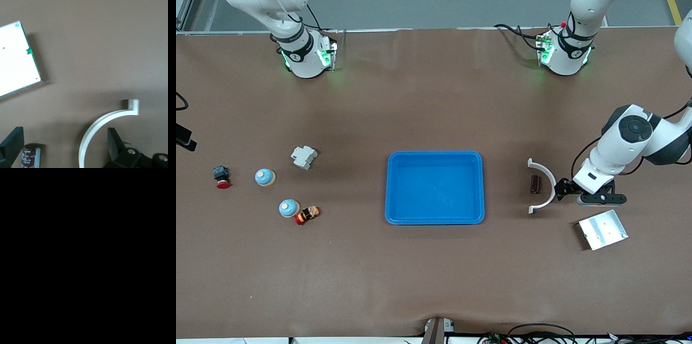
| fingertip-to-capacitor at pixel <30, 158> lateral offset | left by 6 cm |
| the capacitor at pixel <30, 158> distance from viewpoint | 21 cm |
